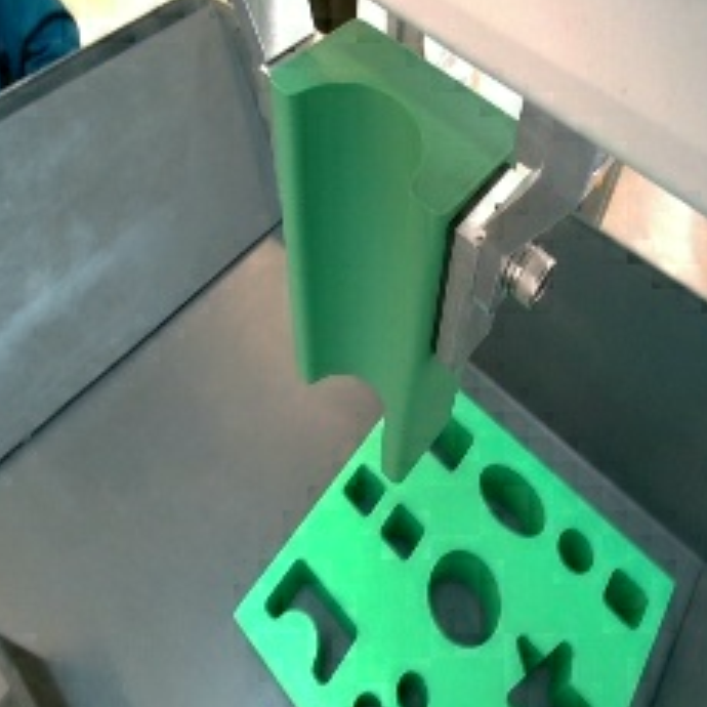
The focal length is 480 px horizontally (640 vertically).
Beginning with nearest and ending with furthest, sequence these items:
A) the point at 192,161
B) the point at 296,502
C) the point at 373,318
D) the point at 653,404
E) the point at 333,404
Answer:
the point at 373,318 < the point at 653,404 < the point at 296,502 < the point at 333,404 < the point at 192,161

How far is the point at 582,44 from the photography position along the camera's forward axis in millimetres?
67

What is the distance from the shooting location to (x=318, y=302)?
0.17 meters

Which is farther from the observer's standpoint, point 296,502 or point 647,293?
point 296,502

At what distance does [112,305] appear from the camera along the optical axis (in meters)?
0.50

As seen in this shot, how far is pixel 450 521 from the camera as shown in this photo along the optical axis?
1.209 feet

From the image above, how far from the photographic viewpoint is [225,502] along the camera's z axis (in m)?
0.43

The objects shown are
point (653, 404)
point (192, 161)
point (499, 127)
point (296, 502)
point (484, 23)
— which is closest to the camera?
point (484, 23)

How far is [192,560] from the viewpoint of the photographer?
406mm

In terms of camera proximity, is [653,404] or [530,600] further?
[653,404]

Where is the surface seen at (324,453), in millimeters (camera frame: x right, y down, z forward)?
(-28, 71, 452)

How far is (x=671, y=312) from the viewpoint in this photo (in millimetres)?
336

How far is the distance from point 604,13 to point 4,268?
0.54m

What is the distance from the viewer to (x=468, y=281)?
0.361 feet

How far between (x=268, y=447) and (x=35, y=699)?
0.728 ft

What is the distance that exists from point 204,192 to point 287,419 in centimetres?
23.0

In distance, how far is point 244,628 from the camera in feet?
1.10

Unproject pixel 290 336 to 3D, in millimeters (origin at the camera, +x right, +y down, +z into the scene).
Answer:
(-68, -14, 519)

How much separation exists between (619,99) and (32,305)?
0.53m

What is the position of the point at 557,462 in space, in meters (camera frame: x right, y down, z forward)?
(0.190, 0.076, 0.445)

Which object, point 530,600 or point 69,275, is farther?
point 69,275

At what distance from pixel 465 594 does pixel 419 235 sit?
331 mm

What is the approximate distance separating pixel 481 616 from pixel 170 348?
1.196 ft
